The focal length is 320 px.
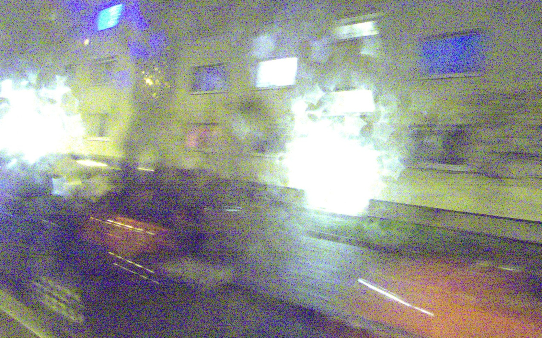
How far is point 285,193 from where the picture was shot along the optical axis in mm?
13088

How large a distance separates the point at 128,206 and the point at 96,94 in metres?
16.7

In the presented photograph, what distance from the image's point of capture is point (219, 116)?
1516 cm

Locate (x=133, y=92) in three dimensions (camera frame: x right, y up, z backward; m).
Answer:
(-6.49, 3.47, -14.95)

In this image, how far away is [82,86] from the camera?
17316 millimetres

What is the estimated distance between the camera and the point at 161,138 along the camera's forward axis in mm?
16489

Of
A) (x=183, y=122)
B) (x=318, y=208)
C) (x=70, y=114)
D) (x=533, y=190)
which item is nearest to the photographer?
(x=533, y=190)

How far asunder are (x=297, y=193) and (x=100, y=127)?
38.1ft

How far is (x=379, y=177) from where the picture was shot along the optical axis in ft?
36.3

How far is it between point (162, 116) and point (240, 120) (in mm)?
4749

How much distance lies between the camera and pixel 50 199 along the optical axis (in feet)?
10.2

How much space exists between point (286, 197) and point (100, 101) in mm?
10933

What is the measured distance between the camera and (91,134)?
17.2m

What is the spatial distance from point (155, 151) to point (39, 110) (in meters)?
11.0

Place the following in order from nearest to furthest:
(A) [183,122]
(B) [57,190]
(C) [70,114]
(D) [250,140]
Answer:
(B) [57,190] → (D) [250,140] → (A) [183,122] → (C) [70,114]

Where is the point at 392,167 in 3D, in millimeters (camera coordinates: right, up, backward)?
(4066, 47, -10908)

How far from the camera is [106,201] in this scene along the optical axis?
8.11 feet

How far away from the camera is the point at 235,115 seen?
14643 mm

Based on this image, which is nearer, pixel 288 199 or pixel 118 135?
pixel 288 199

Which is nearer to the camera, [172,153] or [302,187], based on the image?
[302,187]

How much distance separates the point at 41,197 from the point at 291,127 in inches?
421

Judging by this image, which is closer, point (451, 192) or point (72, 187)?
point (72, 187)

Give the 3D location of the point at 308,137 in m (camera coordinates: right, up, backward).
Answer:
(1.32, 1.05, -11.40)
